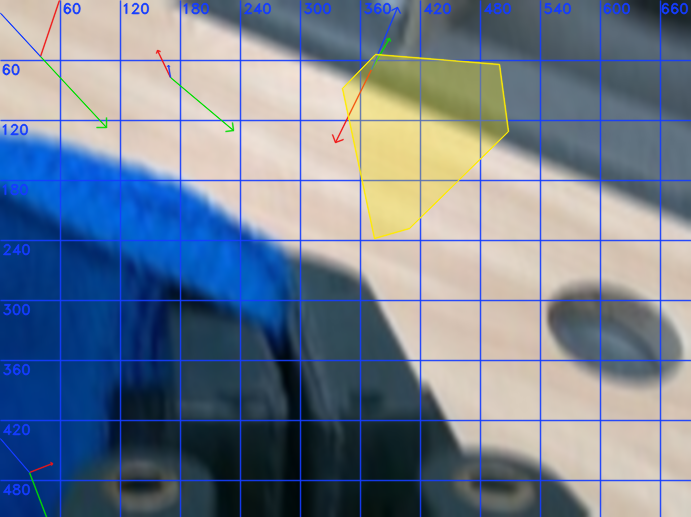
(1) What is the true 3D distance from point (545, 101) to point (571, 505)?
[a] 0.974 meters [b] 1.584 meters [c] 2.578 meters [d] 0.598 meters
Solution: b
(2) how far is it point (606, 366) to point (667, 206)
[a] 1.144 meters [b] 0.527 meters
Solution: a
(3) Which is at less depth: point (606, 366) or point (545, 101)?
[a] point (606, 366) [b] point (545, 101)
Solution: a
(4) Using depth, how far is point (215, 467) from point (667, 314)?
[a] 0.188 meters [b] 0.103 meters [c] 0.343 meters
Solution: c
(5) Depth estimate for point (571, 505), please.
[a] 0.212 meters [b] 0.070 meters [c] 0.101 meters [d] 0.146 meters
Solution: b
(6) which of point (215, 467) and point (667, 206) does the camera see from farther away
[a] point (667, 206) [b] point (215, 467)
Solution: a
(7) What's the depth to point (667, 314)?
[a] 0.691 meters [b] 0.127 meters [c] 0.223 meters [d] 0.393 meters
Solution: d
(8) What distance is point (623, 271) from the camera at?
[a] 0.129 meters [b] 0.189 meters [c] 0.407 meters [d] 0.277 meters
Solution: c
